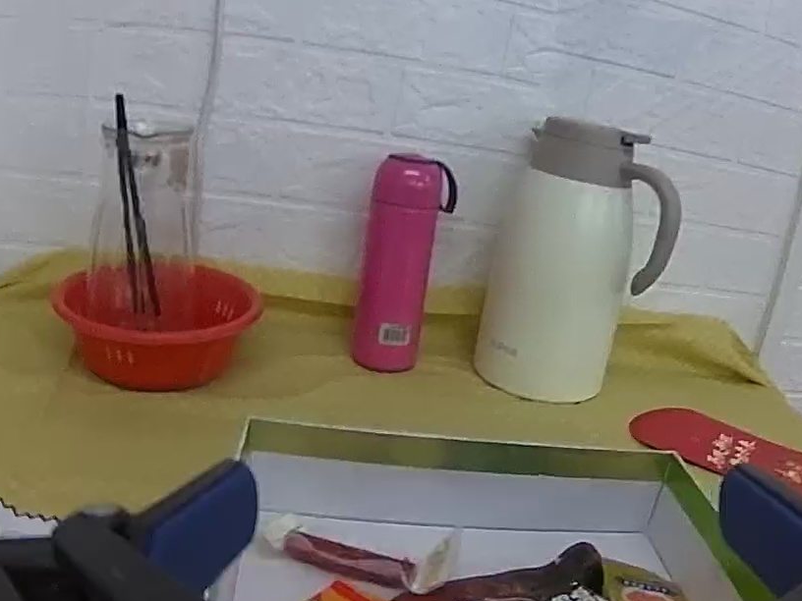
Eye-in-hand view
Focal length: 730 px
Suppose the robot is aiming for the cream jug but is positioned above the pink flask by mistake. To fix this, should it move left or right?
right
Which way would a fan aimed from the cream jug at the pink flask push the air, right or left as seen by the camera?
left
